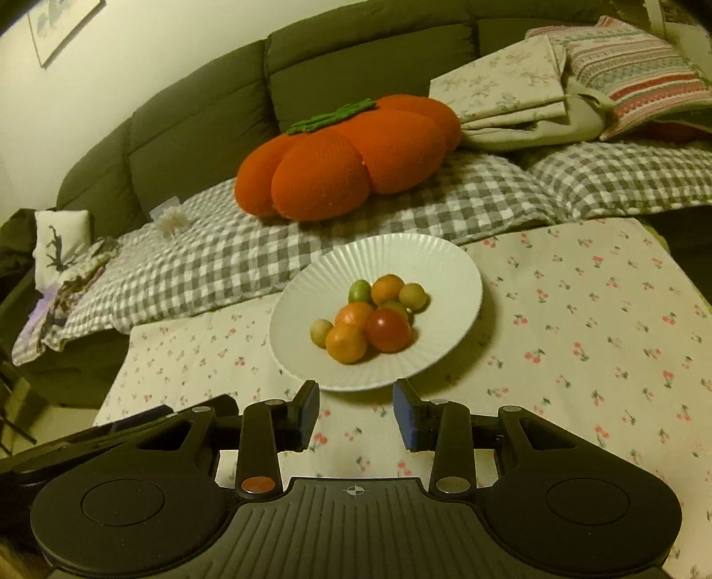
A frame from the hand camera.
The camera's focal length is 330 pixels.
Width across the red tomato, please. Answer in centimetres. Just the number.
3.8
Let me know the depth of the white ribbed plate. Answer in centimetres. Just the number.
35.2
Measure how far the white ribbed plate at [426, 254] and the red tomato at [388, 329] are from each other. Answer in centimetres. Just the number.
11.6
